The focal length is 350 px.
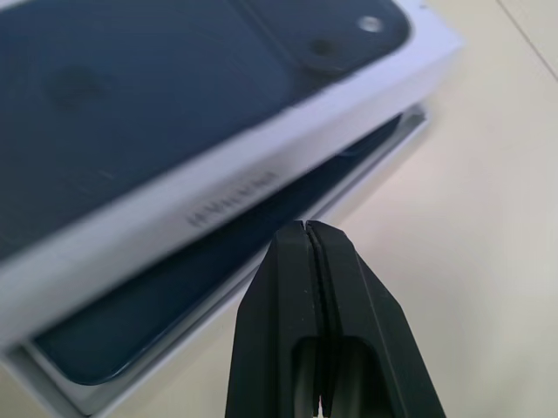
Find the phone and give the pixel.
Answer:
[166,298]

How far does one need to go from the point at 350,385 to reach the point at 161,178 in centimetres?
6.3

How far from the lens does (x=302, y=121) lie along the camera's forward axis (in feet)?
0.32

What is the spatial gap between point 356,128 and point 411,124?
5.4 centimetres

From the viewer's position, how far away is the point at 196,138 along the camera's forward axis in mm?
90

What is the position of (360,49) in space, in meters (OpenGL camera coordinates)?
(0.026, 0.049, -0.104)

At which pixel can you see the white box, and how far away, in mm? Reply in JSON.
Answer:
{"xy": [384, 151], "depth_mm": 146}

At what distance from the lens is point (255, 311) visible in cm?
6.4

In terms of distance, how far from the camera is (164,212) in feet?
0.29

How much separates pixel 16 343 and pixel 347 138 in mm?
119

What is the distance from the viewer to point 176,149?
3.50 inches

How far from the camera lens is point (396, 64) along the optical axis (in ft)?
0.35

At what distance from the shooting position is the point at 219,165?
0.09m

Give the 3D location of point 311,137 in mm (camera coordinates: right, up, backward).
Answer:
(11, 21, -101)

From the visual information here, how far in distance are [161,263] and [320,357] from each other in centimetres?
7.0

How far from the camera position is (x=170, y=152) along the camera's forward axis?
8.8 centimetres

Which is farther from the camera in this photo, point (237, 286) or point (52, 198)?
point (237, 286)
